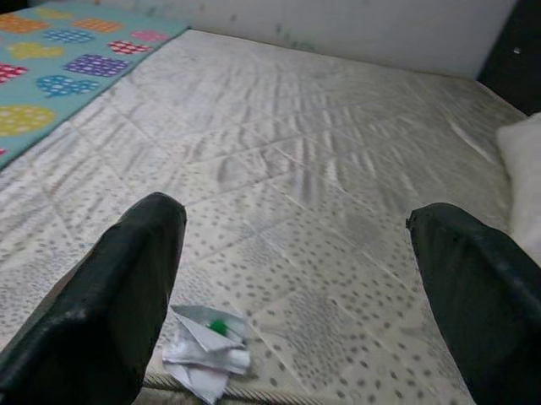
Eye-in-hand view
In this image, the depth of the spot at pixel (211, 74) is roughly 98.4 centimeters.
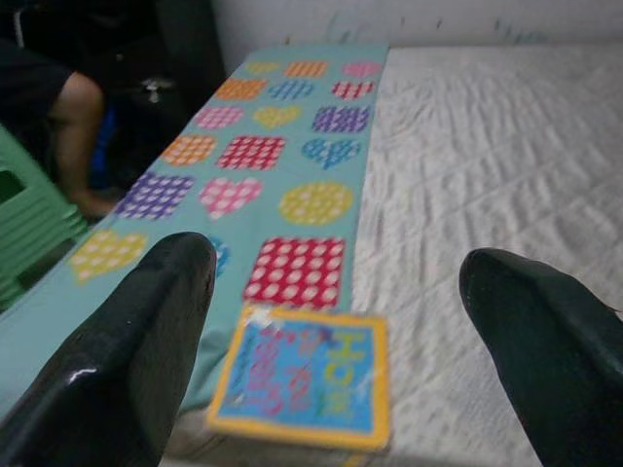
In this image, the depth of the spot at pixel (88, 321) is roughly 6.4 centimeters.
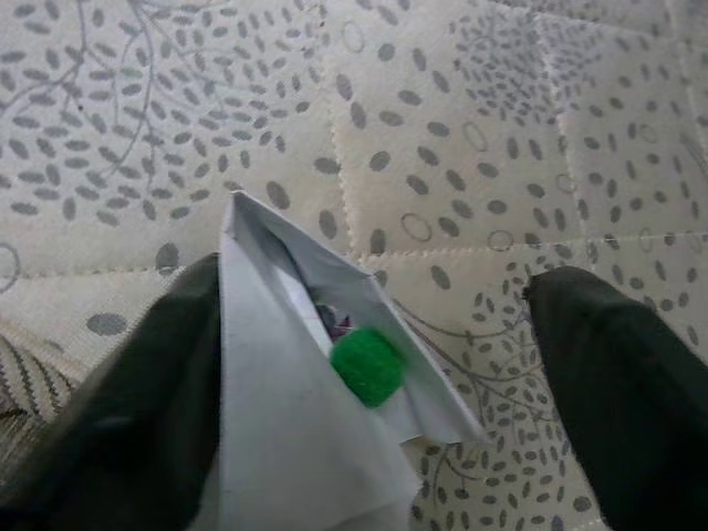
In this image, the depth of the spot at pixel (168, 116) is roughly 12.5 centimeters.
